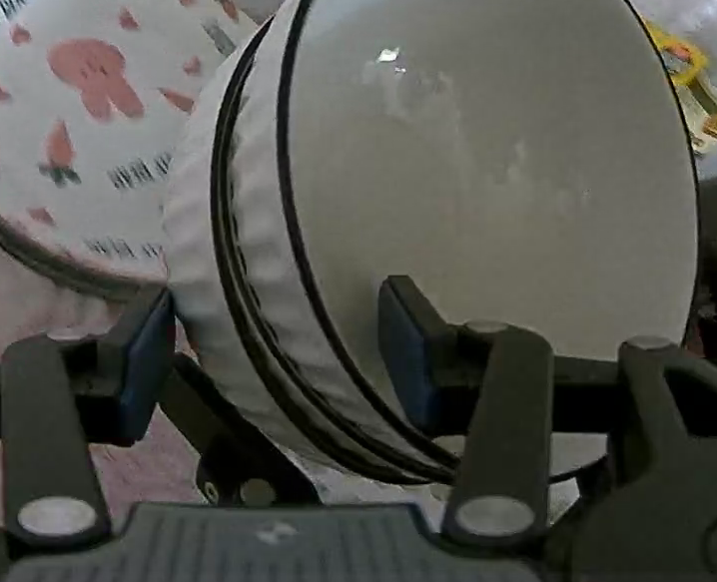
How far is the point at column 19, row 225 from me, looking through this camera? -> 26.9 centimetres
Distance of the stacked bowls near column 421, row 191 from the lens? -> 18.9 centimetres
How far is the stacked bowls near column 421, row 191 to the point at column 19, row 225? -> 16.7 centimetres
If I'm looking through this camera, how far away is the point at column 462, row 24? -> 17.6 centimetres
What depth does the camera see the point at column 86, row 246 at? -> 29.8 centimetres
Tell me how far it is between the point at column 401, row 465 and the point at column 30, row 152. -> 25.4 centimetres
